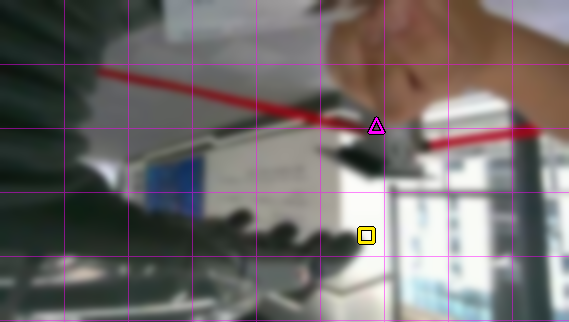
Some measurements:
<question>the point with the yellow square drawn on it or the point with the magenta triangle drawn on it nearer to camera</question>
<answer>point with the magenta triangle drawn on it</answer>
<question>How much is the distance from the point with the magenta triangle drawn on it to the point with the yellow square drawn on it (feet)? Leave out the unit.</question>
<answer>8.2</answer>
